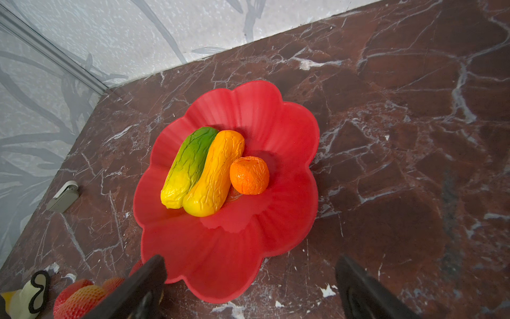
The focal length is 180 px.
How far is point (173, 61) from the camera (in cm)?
51.1
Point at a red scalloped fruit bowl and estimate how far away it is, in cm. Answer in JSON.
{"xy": [275, 116], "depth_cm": 23.6}
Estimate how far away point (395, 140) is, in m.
0.199
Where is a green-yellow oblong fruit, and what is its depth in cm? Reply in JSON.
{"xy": [190, 162], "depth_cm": 24.8}
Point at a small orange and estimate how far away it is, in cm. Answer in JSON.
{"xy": [249, 176], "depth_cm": 20.4}
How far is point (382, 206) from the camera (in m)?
0.180
